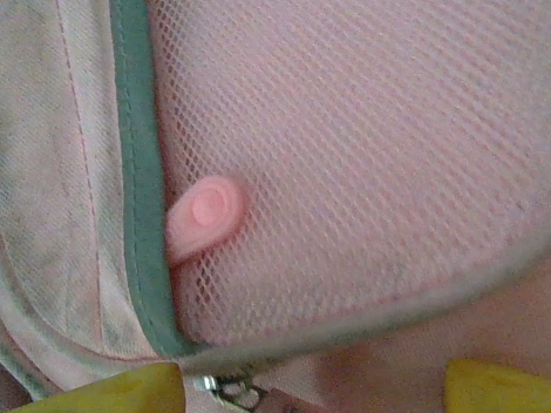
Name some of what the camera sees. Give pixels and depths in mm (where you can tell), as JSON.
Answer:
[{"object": "teal binding", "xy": [131, 105], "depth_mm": 116}, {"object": "mesh panel", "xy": [375, 117]}]

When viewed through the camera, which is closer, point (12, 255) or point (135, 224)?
point (135, 224)

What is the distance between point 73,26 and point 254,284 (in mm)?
92

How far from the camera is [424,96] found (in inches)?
3.43

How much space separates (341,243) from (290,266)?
0.012m

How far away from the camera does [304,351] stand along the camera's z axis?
0.092 meters

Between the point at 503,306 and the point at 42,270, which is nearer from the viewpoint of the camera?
the point at 503,306

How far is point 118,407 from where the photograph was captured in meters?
0.073

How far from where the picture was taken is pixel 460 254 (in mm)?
80

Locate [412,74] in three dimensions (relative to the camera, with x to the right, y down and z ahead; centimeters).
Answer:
(2.7, -2.6, 8.9)

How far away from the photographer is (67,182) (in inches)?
5.25

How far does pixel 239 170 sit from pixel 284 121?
0.049 ft

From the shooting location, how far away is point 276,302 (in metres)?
0.095

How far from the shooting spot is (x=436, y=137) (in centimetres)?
8.5

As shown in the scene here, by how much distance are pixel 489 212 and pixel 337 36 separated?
48 millimetres

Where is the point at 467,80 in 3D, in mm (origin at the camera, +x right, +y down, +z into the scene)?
(36, -24, 84)

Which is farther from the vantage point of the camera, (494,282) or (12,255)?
(12,255)

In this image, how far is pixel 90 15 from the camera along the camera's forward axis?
0.128 m
